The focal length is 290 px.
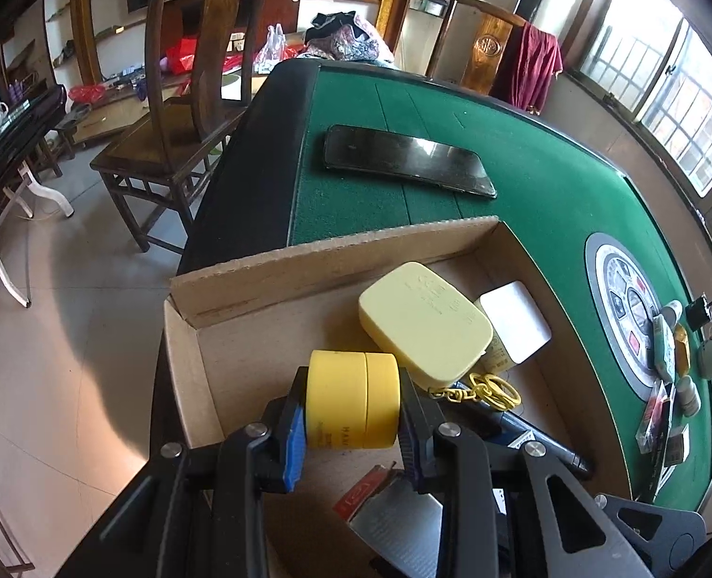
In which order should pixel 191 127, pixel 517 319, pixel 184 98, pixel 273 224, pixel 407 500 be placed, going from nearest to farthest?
pixel 407 500 → pixel 517 319 → pixel 273 224 → pixel 191 127 → pixel 184 98

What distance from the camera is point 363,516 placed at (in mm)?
78

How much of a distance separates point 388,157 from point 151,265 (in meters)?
1.077

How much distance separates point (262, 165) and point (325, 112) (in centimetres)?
12.5

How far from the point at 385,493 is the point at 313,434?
34 millimetres

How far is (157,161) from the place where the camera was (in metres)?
0.560

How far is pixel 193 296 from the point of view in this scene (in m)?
0.111

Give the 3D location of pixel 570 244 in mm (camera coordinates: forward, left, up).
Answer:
(250, -233, 50)

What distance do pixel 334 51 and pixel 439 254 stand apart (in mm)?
1663

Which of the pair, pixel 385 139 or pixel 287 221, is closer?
pixel 287 221

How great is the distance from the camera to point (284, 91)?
0.956ft

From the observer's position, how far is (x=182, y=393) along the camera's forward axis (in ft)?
0.290

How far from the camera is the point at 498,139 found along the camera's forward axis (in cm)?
33.5

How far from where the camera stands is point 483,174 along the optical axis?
25.5cm

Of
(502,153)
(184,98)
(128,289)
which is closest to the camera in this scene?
(502,153)

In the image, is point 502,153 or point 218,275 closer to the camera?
point 218,275

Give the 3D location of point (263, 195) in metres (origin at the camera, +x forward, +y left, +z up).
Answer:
(0.196, 0.067, 0.068)

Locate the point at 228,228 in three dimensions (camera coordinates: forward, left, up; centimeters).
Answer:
(17.8, 8.5, 4.1)

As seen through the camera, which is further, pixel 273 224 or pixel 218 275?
pixel 273 224

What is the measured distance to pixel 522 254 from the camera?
170 millimetres

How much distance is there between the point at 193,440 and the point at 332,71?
0.483 metres

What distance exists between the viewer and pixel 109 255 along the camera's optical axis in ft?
3.005

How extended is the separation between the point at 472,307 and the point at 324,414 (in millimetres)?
90
